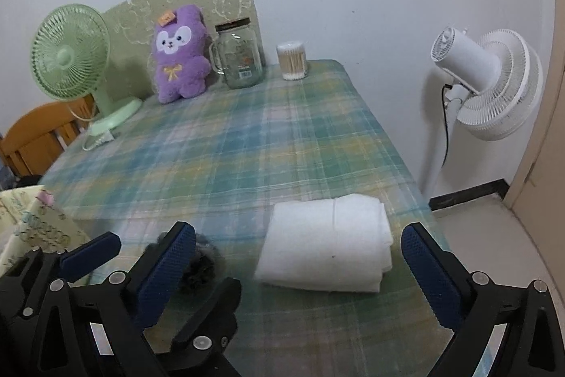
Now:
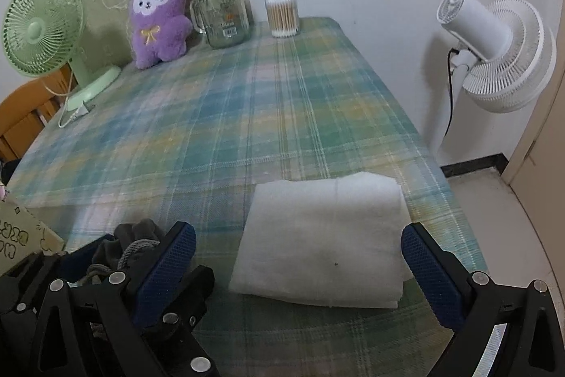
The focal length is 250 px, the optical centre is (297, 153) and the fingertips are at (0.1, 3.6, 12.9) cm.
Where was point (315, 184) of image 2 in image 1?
[319, 203]
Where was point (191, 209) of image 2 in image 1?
[221, 223]
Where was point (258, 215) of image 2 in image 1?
[277, 225]
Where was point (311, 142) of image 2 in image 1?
[316, 173]
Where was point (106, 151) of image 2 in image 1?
[138, 175]
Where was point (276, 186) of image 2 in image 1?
[290, 206]
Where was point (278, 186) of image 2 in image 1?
[291, 205]
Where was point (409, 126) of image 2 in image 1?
[397, 158]
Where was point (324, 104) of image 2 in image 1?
[328, 142]
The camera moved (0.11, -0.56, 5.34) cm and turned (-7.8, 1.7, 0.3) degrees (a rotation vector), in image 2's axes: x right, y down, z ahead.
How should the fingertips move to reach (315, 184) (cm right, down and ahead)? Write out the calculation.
Same point in image 1: (319, 203)
Lens distortion: small
Corrected for the turn = (319, 203) rotated by (7.8, -1.7, -0.3) degrees = (311, 168)
Shift in y = 168 - 184 = -16 px
Pixels from centre = 168 - 153 = 15 px
Depth = (focal length * move down - pixels from centre * move ahead) / shift = (250 * (-0.56) - 15 * 5.34) / (-16) = (-140 - 80.1) / (-16) = -220.1 / (-16) = 13.8 cm
Right of the camera = (x - centre x) * depth / focal length = (315 - 297) * 13.8 / 250 = 1.0 cm
Down from the camera = (y - centre y) * depth / focal length = (184 - 153) * 13.8 / 250 = 1.7 cm
From the fingertips = (right, down, depth) - fingertips = (1.0, 1.7, 13.8) - (0.1, 3.6, 12.9) = (0.9, -1.9, 0.9) cm
Would closing now pinch that exact spot? maybe
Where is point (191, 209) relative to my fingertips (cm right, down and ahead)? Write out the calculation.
Same point in image 1: (221, 223)
Lens distortion: too large to triangulate
Depth by eye ≈ 17.0 cm
Right of the camera ≈ -7.9 cm
Down from the camera ≈ 4.1 cm
From the fingertips = (right, down, depth) - fingertips = (-7.9, 4.1, 17.0) - (0.1, 3.6, 12.9) = (-8.0, 0.5, 4.1) cm
Would closing now pinch that exact spot? no
